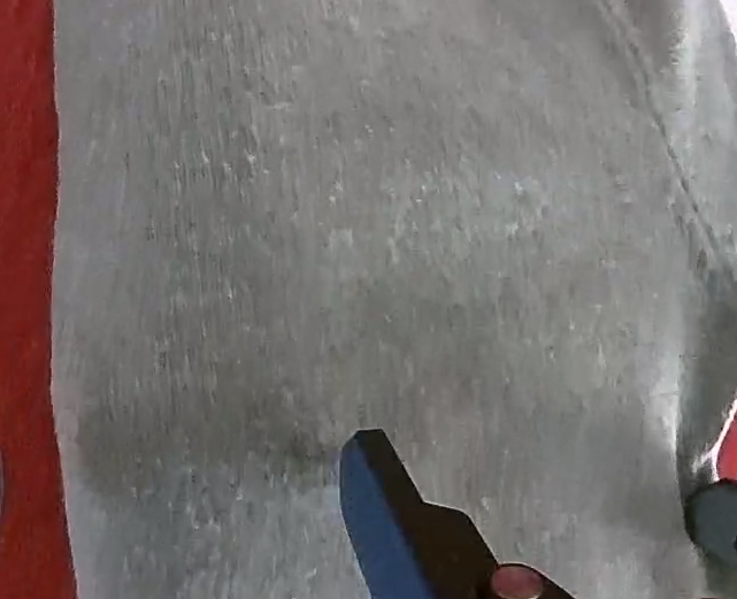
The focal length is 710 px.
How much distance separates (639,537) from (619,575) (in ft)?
0.041

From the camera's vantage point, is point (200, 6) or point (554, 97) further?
point (554, 97)

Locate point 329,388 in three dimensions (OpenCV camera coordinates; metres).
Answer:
(-0.007, 0.017, 0.134)

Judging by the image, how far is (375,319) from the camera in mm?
139

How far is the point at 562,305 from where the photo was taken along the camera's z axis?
16.4 cm

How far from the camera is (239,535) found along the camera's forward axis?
126 millimetres

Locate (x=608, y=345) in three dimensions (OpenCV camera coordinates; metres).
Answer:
(0.061, 0.012, 0.171)

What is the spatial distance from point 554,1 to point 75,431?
0.159 m

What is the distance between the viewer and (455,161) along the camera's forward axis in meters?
0.152

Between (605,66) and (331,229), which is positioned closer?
(331,229)

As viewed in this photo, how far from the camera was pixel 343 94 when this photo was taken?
14.0 centimetres

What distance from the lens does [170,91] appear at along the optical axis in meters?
0.125

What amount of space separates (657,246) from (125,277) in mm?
137

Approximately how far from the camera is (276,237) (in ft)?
0.426

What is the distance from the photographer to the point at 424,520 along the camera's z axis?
0.312ft

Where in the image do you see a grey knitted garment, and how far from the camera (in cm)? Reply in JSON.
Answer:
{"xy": [369, 189], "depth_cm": 14.0}

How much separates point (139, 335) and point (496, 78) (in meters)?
0.101
